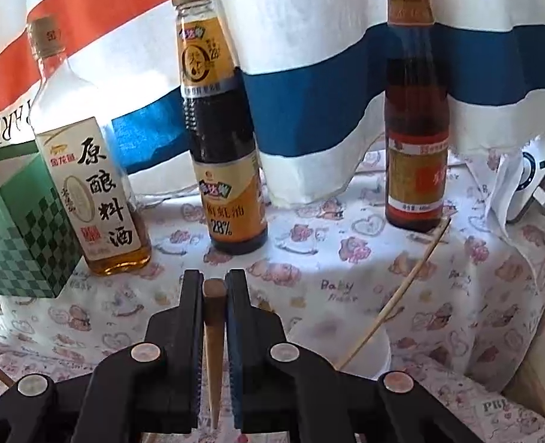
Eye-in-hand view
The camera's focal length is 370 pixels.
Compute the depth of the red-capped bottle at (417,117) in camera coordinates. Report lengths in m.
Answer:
Approximately 0.295 m
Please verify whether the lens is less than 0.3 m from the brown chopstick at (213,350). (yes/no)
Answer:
Yes
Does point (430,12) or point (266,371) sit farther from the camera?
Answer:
Point (430,12)
